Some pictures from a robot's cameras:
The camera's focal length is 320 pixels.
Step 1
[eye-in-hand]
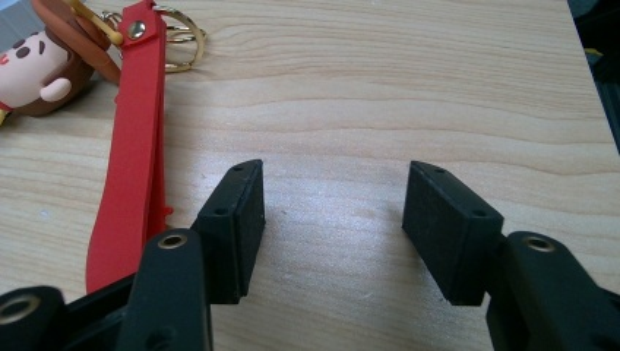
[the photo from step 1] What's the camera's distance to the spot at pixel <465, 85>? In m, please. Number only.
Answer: 0.144
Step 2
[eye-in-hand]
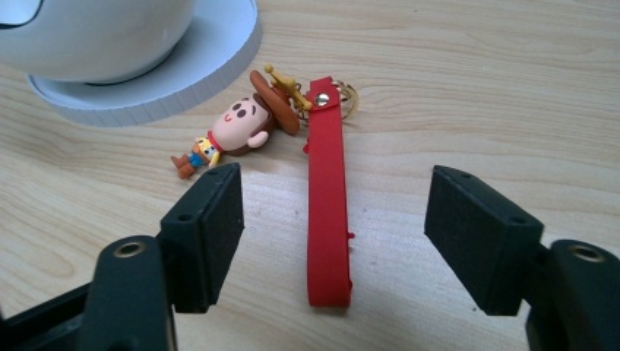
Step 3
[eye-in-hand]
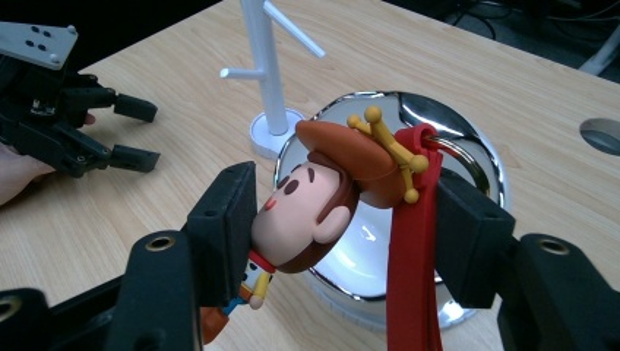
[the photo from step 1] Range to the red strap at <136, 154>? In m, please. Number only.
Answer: 0.100
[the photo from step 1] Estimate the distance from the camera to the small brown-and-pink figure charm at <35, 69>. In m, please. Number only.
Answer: 0.117
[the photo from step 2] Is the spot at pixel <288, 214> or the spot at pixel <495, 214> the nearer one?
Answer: spot at pixel <495, 214>
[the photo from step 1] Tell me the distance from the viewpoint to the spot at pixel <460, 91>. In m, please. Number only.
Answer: 0.142
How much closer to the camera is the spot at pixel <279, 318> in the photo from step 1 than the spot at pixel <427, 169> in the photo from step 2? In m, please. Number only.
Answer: 0.072
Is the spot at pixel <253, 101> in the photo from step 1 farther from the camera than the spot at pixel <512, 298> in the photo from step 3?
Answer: Yes
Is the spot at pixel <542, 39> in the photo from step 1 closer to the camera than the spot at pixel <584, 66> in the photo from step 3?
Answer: Yes
